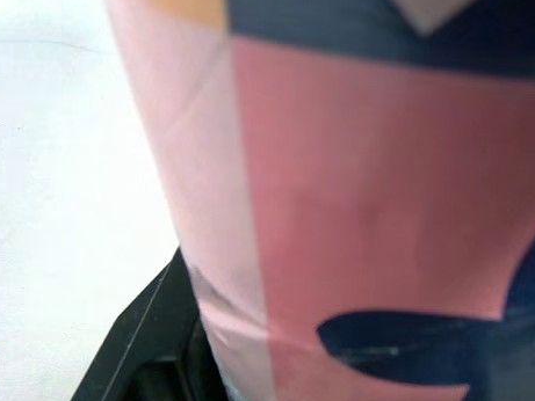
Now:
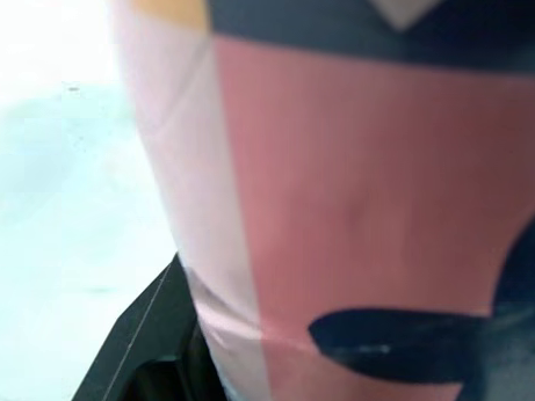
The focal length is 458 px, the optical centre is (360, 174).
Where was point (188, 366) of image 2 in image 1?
on the gripper
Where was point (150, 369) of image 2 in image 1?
on the gripper
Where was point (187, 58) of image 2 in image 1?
moved
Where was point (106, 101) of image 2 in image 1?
out of view
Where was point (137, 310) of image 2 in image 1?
on the gripper
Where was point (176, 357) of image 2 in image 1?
on the gripper
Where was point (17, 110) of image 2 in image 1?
out of view
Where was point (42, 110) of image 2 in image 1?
out of view
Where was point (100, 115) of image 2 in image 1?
out of view
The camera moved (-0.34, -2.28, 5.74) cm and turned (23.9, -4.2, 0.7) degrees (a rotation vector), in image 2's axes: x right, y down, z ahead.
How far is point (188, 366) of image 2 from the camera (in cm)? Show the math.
Match in image 1: it moves with the camera, so can't triangulate
Estimated depth ≈ 6.0 cm
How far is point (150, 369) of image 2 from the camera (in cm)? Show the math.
Match in image 1: it moves with the camera, so can't triangulate
Estimated depth ≈ 5.9 cm
